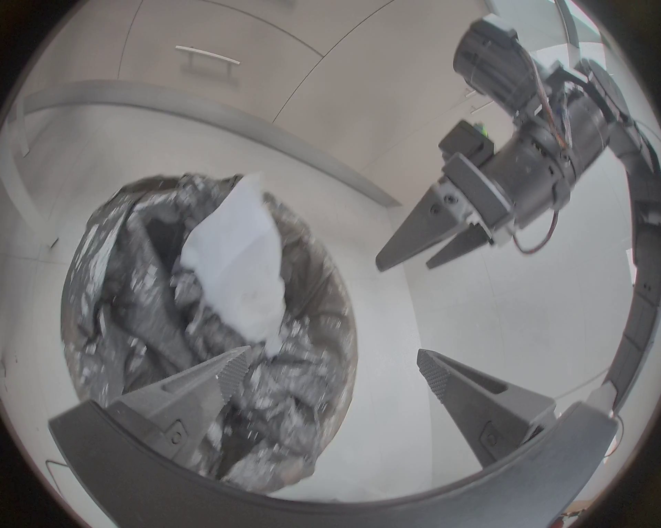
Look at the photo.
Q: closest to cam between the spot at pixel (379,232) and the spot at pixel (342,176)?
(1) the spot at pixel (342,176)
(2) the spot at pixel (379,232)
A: 1
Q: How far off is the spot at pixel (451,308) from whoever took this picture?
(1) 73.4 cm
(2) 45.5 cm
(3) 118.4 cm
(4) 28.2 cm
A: 1
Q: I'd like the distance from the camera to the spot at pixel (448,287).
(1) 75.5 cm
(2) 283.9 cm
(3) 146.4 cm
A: 1
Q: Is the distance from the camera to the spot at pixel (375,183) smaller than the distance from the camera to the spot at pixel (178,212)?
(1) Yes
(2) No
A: 2
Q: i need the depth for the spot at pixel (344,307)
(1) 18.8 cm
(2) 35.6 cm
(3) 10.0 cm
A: 1
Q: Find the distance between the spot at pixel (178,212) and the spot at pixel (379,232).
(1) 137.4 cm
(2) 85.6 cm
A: 2
